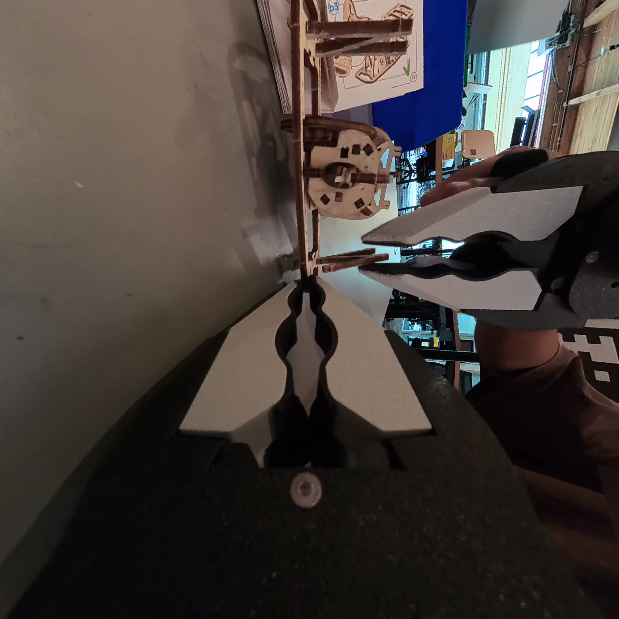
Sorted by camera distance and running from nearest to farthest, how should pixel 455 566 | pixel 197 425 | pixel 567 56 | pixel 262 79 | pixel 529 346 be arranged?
pixel 455 566
pixel 197 425
pixel 262 79
pixel 529 346
pixel 567 56

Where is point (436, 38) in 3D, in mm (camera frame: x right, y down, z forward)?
(137, -292, 280)

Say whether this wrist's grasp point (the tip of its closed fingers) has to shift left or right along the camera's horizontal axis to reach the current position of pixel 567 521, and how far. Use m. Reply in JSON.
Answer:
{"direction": "right", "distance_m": 0.215}

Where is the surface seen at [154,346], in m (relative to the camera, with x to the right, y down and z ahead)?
(-0.047, 0.011, 0.080)

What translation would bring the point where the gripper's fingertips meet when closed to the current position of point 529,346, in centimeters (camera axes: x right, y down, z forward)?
(24.0, 5.5, 13.1)

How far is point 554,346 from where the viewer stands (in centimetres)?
28.1

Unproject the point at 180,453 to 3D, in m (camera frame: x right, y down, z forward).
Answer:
(-0.029, 0.033, 0.059)

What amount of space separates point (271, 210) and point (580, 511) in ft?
1.142

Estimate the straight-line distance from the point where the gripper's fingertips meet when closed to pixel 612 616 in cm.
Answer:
32.9

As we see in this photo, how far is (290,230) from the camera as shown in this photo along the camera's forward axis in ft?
0.505

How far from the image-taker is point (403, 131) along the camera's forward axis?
0.338 m

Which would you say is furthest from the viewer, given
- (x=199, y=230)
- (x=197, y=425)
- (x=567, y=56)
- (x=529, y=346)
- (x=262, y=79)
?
(x=567, y=56)

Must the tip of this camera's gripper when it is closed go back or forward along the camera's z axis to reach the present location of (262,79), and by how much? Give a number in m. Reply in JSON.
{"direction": "back", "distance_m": 0.026}

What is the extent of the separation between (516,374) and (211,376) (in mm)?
360

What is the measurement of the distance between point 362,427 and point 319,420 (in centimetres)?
12.2

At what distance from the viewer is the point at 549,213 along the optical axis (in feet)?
0.420

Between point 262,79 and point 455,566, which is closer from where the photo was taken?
point 455,566

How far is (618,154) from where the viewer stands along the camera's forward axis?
11.6cm

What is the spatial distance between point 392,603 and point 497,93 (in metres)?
6.869

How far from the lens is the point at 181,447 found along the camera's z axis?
0.198 ft

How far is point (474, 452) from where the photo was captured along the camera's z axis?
0.196 feet

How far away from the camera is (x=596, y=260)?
0.133m

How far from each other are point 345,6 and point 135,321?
24.9 centimetres

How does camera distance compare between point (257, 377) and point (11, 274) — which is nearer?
point (11, 274)

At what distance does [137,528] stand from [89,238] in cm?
6.3

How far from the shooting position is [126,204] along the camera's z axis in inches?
2.83

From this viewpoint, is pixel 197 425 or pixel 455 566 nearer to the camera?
pixel 455 566
